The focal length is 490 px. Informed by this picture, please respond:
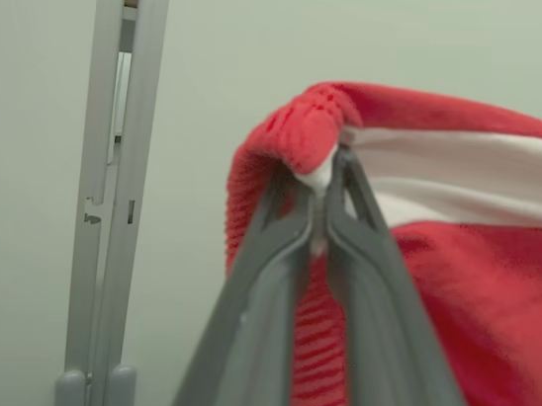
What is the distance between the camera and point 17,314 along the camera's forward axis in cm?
68.2

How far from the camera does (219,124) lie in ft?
2.333

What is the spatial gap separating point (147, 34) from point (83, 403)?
550 millimetres

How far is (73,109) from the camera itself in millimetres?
620

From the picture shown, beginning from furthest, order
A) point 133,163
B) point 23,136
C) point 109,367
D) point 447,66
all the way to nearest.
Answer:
point 447,66
point 109,367
point 133,163
point 23,136

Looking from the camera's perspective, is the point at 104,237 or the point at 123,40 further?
the point at 104,237

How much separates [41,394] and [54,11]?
533 mm

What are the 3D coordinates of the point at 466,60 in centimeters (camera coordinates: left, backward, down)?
(-39.1, -91.4, -28.4)

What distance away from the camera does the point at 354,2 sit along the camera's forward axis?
29.61 inches

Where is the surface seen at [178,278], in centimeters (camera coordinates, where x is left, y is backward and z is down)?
(13.9, -76.8, 11.1)

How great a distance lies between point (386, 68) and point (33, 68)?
556 mm

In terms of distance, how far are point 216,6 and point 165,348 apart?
528 millimetres

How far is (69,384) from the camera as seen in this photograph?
0.748 metres

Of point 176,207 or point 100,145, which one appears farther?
point 176,207

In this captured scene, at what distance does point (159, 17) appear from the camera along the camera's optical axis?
2.036 feet

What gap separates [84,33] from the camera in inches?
23.32

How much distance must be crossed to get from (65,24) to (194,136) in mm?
223

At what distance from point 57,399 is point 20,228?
0.271 m

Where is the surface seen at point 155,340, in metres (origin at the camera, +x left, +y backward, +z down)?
(0.175, -0.789, 0.208)

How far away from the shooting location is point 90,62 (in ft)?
1.994

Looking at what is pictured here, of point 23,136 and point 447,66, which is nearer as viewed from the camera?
point 23,136

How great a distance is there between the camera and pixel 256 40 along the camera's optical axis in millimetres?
694

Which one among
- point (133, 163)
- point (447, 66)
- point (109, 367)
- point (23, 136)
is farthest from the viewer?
point (447, 66)
